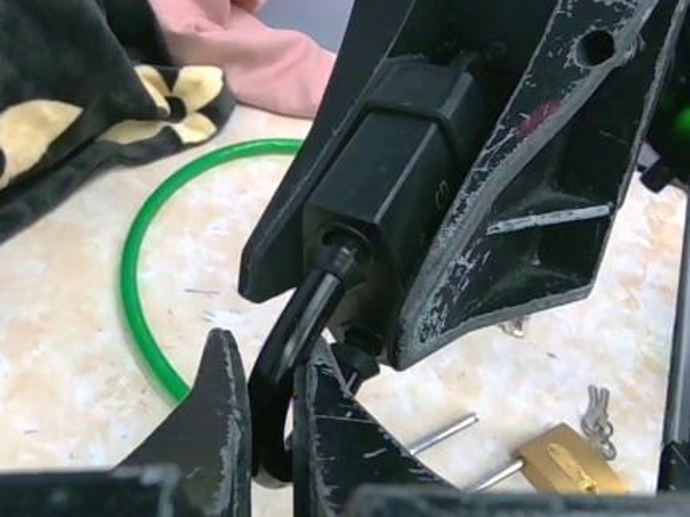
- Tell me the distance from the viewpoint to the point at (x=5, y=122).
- 44.5 cm.
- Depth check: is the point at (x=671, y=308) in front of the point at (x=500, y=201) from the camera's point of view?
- No.
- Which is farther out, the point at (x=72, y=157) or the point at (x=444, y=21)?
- The point at (x=72, y=157).
